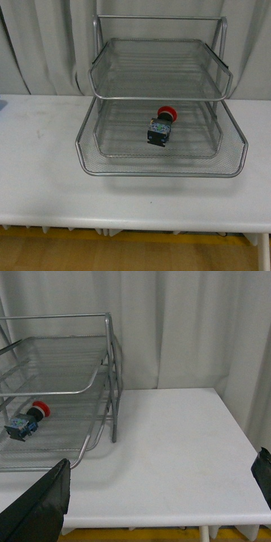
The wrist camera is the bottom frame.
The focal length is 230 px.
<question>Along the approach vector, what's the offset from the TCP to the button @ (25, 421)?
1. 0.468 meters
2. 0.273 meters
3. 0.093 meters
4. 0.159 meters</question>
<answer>2. 0.273 meters</answer>
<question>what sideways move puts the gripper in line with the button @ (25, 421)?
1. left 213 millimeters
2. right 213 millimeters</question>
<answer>1. left 213 millimeters</answer>
